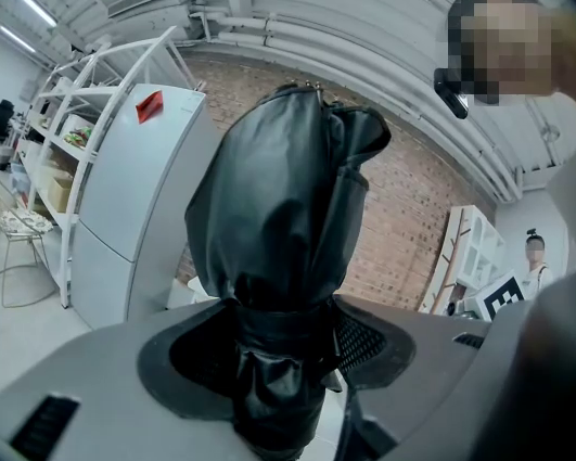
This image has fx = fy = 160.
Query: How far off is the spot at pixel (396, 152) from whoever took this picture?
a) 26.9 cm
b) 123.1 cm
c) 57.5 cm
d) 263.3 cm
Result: b
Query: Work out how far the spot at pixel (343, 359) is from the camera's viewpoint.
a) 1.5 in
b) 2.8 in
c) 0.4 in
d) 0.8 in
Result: b
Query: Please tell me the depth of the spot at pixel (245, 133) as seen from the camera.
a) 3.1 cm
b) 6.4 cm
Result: b
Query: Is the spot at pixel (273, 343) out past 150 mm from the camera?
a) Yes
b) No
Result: b
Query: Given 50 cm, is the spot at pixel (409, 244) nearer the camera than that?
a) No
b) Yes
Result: a
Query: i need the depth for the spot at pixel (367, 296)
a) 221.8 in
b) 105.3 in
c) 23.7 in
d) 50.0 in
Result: d
